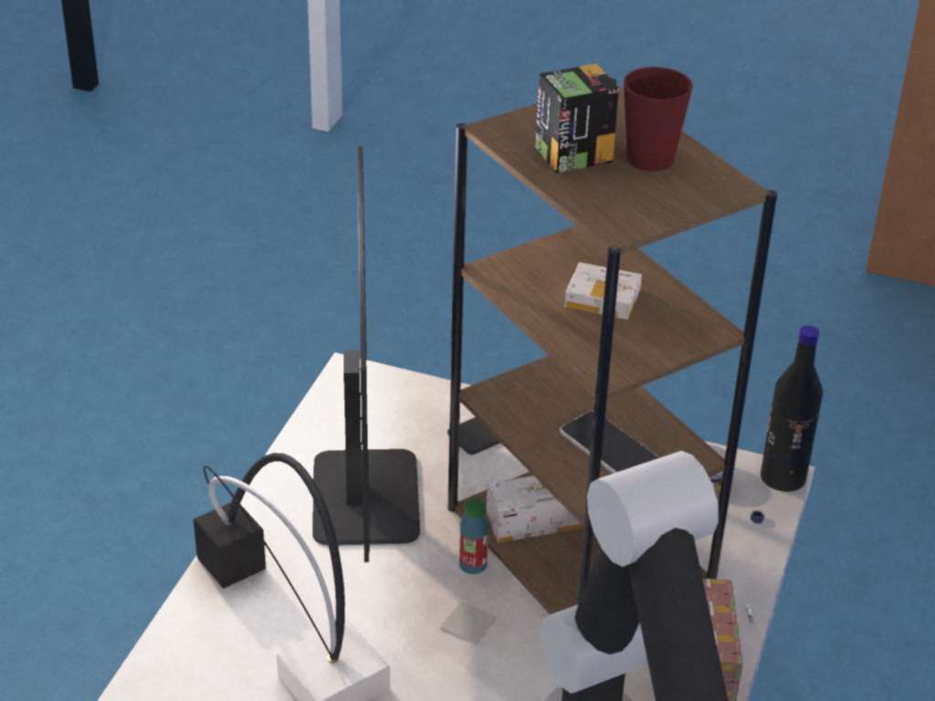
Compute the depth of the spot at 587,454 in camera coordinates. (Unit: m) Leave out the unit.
2.51
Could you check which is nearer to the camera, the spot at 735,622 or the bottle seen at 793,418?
spot at 735,622
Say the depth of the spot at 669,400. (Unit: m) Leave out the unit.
4.47
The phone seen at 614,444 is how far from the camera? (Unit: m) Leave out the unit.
2.52
